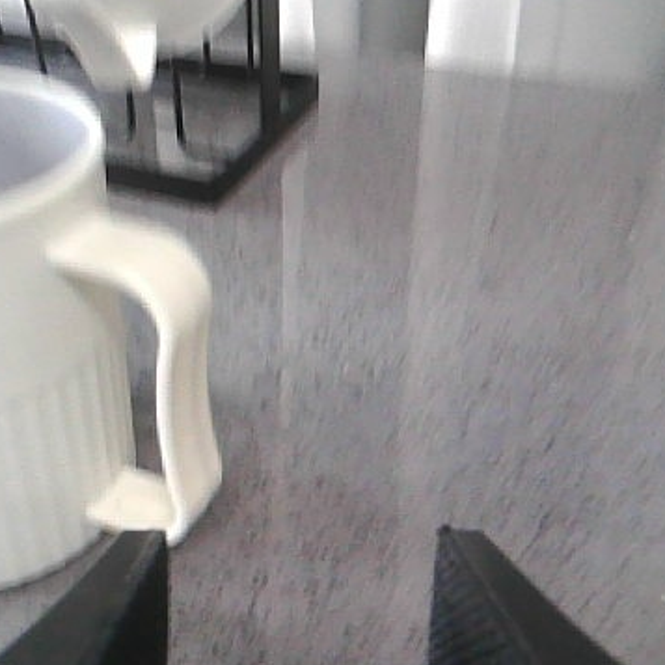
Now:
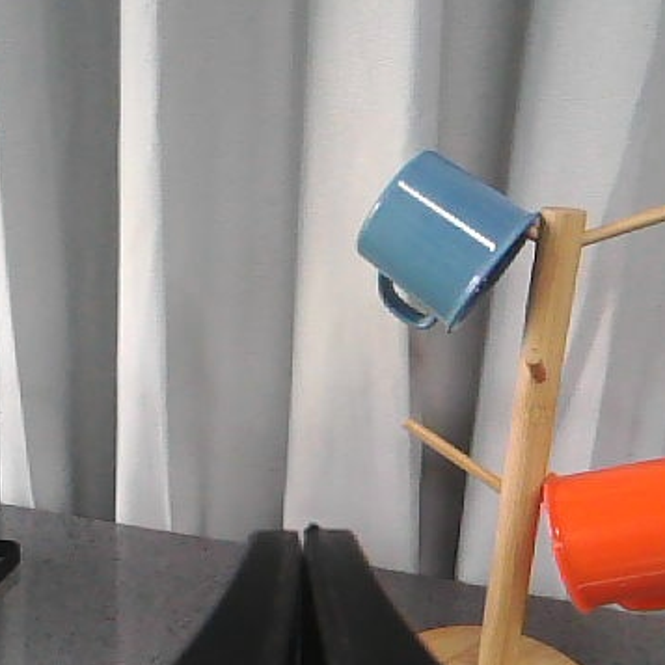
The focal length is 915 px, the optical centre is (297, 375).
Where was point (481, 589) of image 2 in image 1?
out of view
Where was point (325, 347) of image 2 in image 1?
out of view
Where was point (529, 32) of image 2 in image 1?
out of view
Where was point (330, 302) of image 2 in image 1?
out of view
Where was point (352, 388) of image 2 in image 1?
out of view
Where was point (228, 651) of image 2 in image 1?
on the gripper
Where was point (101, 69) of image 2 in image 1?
out of view
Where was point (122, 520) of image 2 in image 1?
[437, 59]
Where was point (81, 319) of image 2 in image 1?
out of view
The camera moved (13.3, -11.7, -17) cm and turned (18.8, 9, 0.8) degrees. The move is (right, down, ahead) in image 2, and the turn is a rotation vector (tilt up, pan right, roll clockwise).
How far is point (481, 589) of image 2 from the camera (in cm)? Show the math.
Match in image 1: out of view, so can't triangulate
Depth by eye ≈ 66.1 cm
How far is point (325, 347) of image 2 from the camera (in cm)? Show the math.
Match in image 1: out of view, so can't triangulate
Depth by eye ≈ 65.0 cm
